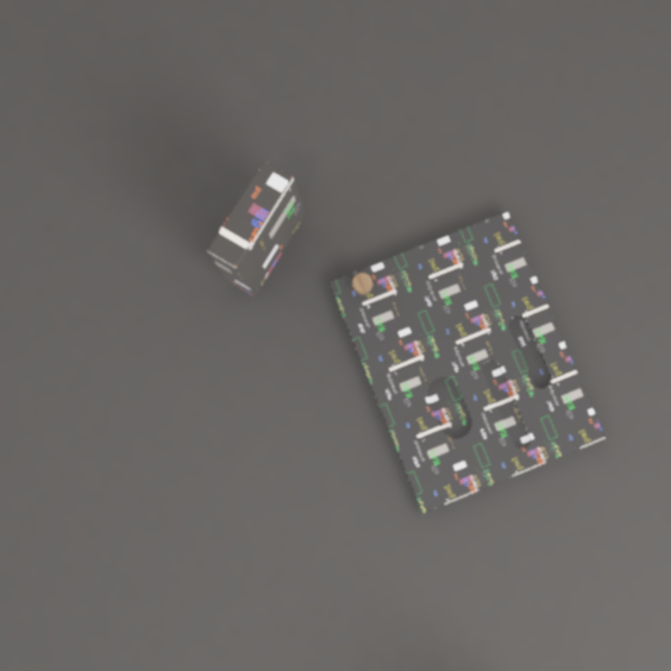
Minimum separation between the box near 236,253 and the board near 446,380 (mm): 47 mm
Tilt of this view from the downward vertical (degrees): 11°
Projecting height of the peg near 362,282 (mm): 9 mm
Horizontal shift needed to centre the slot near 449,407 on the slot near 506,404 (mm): 45 mm
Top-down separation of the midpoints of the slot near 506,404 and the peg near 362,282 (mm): 151 mm
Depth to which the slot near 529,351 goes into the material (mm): 6 mm
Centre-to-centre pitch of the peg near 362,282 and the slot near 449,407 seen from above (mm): 122 mm
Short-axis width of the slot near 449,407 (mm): 26 mm
